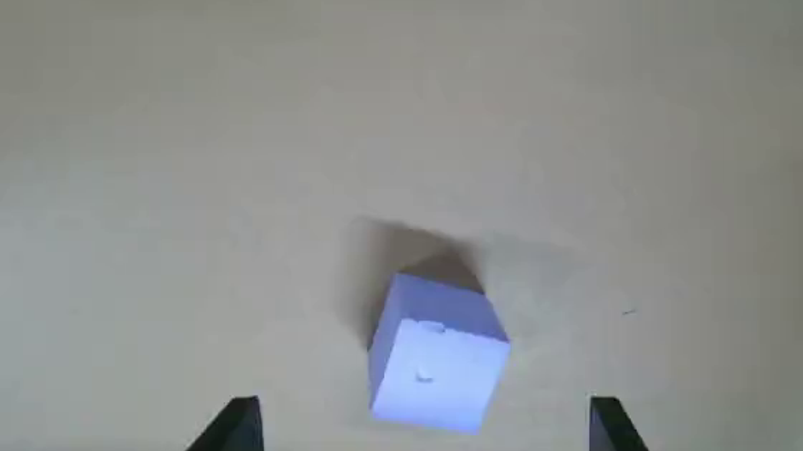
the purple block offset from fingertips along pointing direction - 4.8 in
